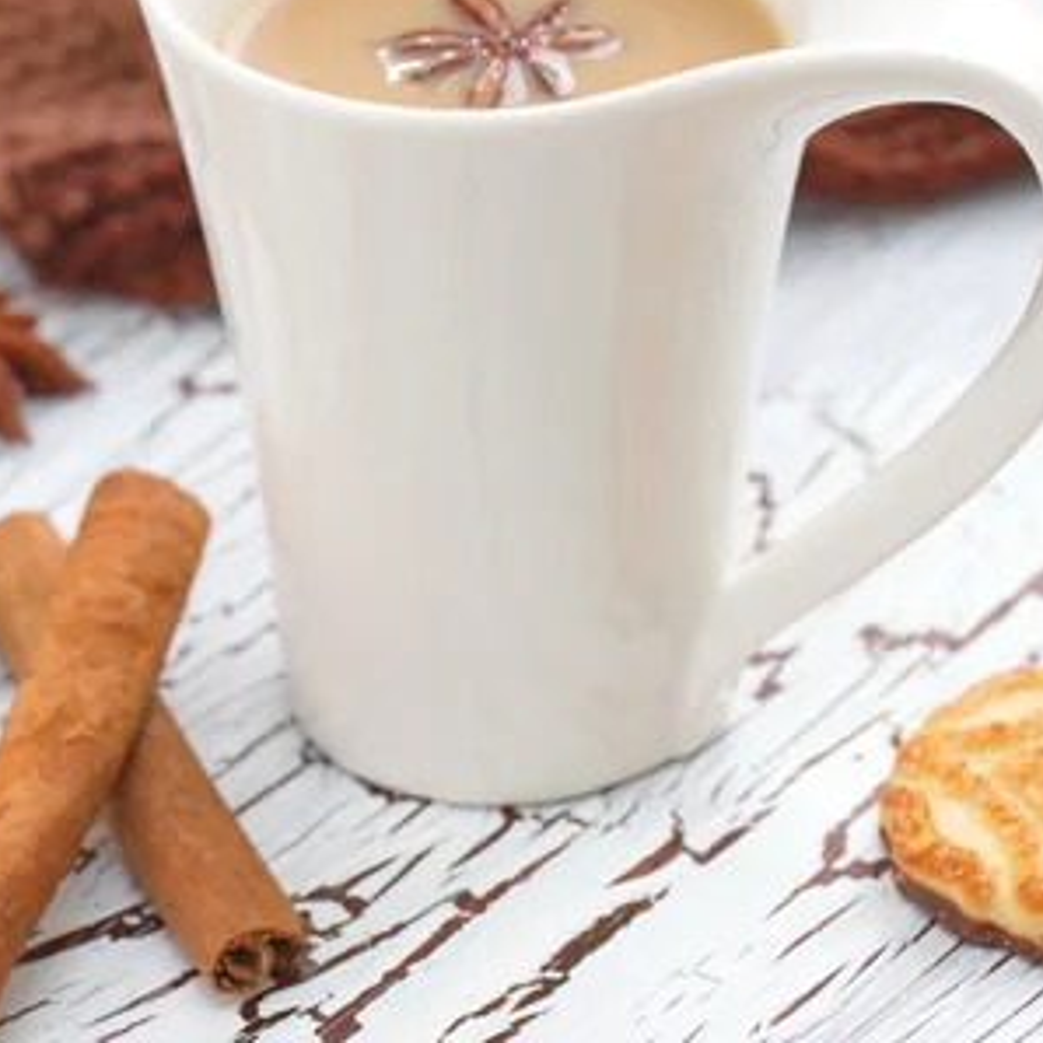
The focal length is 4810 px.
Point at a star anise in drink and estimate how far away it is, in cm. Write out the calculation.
Position in the image: (498, 50)
Edges: (379, 54), (621, 47)
Size in the image = sqrt((621 - 379)^2 + (54 - 47)^2) = 242 px
Real size ≈ 2.7 cm
Depth = focal length * real size / size in the image = 4810 * 2.7 / 242 = 53.7 cm
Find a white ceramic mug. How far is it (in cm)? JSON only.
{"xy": [575, 257], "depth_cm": 50.8}
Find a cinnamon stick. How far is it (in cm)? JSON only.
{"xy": [152, 789], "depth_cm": 55.2}
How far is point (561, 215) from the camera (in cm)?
50.4
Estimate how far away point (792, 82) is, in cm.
49.4
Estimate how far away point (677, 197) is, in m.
0.506
